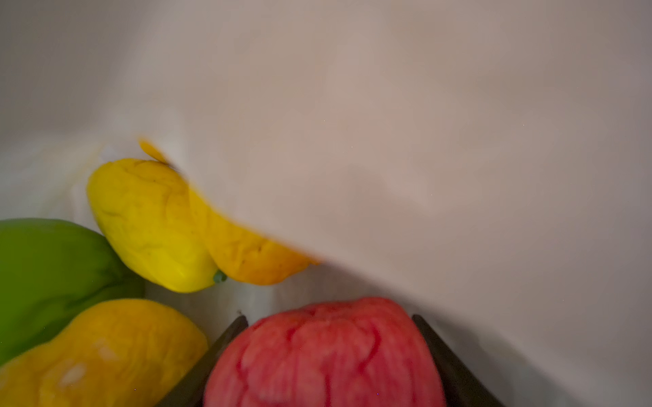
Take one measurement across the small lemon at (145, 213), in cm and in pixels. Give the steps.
Physical size: about 7.7 cm
Edge pixels: (125, 158), (173, 290)
Size in pixels = sqrt((173 - 125)^2 + (290 - 158)^2) = 140 px
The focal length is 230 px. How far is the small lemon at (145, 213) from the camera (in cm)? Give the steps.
Distance = focal length * physical size / size in pixels = 230 * 7.7 / 140 = 12.7 cm
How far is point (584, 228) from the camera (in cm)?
9.4
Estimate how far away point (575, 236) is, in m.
0.094
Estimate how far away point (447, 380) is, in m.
0.062
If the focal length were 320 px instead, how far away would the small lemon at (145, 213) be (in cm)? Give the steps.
Distance = focal length * physical size / size in pixels = 320 * 7.7 / 140 = 17.6 cm
